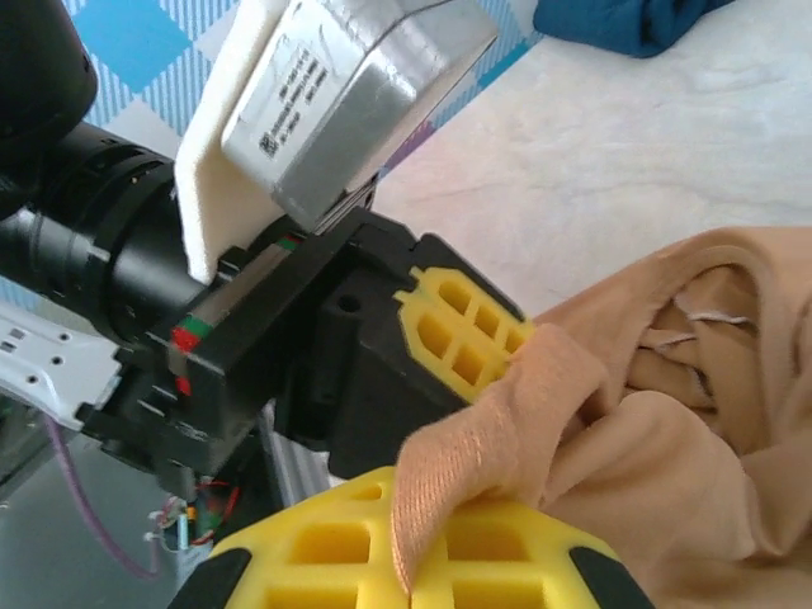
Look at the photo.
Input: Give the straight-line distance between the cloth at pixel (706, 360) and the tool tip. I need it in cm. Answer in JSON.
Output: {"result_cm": 23.5}
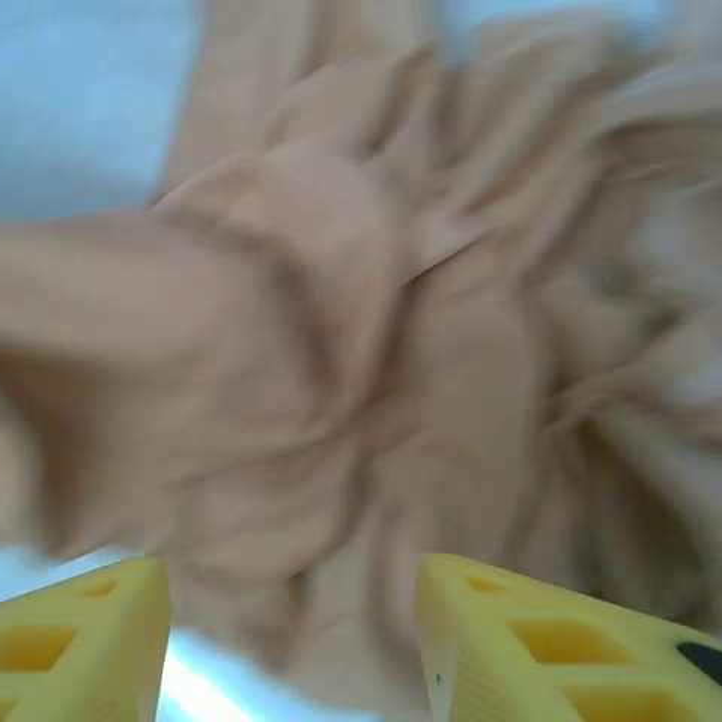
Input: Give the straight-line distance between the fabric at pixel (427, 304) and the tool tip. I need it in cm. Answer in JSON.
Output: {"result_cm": 13.0}
